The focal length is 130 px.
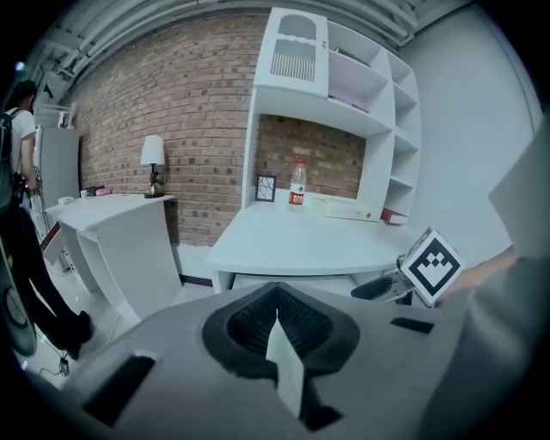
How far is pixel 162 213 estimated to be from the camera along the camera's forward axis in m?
0.679

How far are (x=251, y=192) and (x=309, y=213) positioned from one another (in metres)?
0.348

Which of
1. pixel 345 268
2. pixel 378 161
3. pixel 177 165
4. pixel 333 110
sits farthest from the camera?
pixel 177 165

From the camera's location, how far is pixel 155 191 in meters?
0.655

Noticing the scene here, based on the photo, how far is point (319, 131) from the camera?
714mm

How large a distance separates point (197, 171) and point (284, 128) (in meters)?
0.614

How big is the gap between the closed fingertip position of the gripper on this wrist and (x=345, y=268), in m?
0.165

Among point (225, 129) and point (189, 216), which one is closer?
point (225, 129)

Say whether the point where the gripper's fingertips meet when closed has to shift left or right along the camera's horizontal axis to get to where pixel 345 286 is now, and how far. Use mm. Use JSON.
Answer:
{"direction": "right", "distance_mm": 198}

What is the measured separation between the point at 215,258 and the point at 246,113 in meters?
0.850

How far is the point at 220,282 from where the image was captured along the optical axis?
0.751 ft

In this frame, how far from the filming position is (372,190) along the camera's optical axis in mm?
647

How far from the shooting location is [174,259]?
2.701ft

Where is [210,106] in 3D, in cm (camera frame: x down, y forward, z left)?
(-71.1, 61.8, 40.3)

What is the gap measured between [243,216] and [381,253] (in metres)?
0.425

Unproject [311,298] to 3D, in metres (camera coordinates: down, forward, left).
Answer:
(0.053, 0.076, -0.024)

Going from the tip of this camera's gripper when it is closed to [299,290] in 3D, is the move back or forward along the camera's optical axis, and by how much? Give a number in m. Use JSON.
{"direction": "back", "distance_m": 0.018}

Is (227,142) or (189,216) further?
(189,216)

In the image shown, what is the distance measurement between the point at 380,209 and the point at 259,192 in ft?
2.224

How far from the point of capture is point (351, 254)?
0.850 feet

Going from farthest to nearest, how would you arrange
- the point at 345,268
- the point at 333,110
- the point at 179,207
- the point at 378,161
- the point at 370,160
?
the point at 179,207 → the point at 370,160 → the point at 378,161 → the point at 333,110 → the point at 345,268

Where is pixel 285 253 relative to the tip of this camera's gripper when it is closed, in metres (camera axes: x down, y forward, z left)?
(0.013, 0.138, -0.014)

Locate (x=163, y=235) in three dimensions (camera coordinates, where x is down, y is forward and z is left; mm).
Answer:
(111, 702, 734)

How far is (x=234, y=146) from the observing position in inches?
28.26

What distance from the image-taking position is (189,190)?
0.777 metres

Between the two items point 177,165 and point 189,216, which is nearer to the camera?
point 177,165

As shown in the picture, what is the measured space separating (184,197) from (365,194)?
119.9cm
